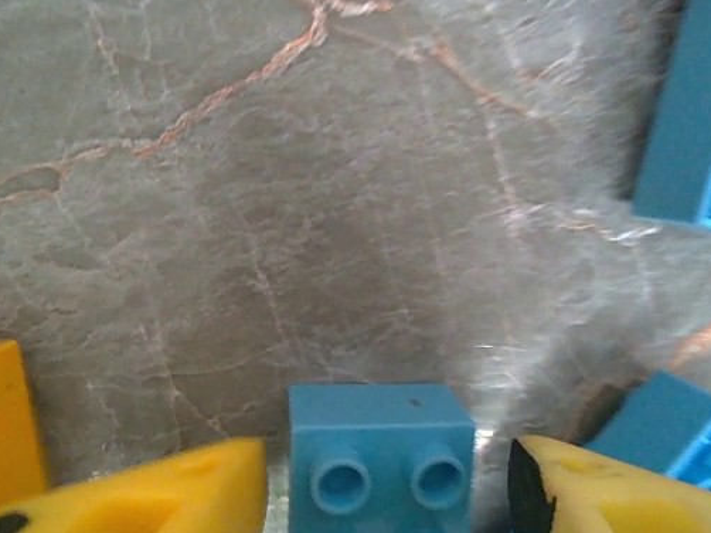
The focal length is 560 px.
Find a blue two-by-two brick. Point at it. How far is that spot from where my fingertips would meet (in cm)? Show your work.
Where the fingertips would meet: at (379, 468), depth ≈ 9.4 cm
Blue two-by-two brick: at (380, 488), depth ≈ 9.2 cm
Ahead = object depth - fingertip depth = 9.2 - 9.4 = -0.2 cm
Right of the fingertips ≈ 0.0 cm
Down from the fingertips ≈ 0.3 cm
Distance = sqrt(ahead^2 + right^2 + down^2) = sqrt((-0.2)^2 + 0.0^2 + 0.3^2) = 0.4 cm
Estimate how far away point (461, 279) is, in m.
0.11
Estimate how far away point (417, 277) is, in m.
0.11
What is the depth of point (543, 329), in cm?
11.5
